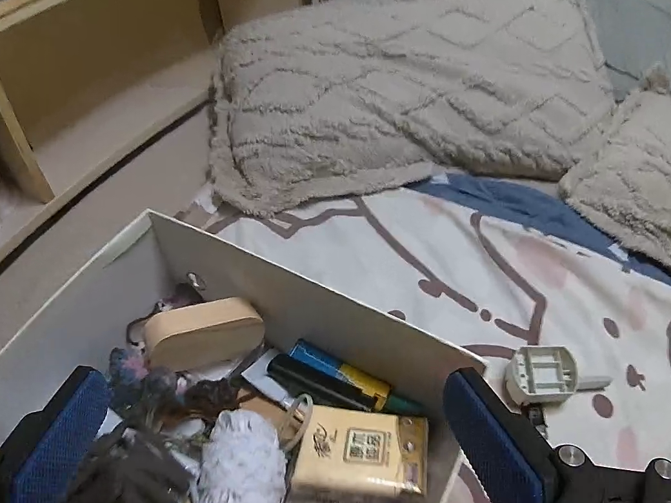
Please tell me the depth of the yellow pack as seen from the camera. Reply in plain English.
The image puts the yellow pack at a depth of 19.7 centimeters.
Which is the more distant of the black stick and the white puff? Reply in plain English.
Comparing the black stick with the white puff, the object at greater depth is the black stick.
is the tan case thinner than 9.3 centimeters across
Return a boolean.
true
